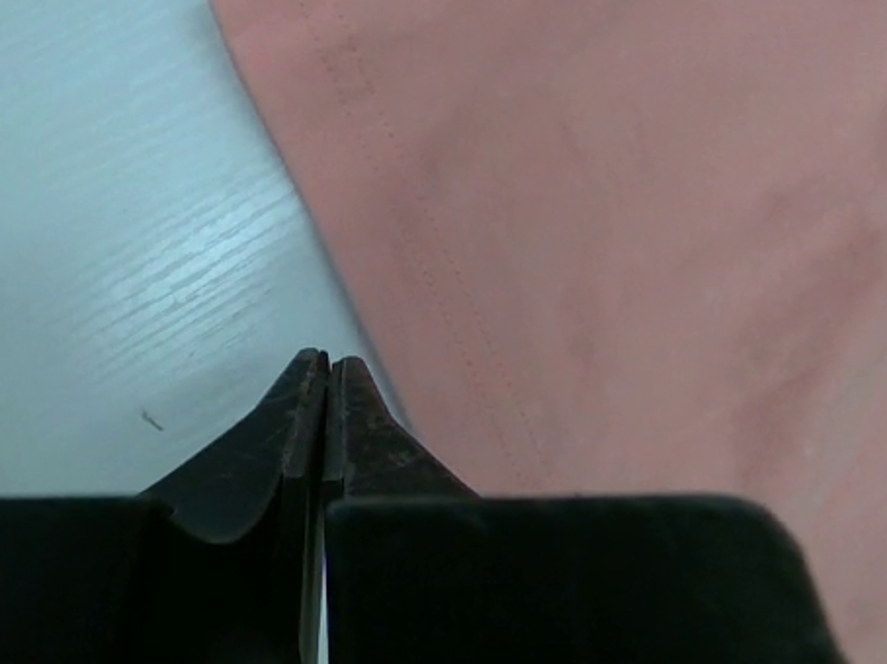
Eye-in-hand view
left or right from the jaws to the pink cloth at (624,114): right
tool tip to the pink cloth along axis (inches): 2.3
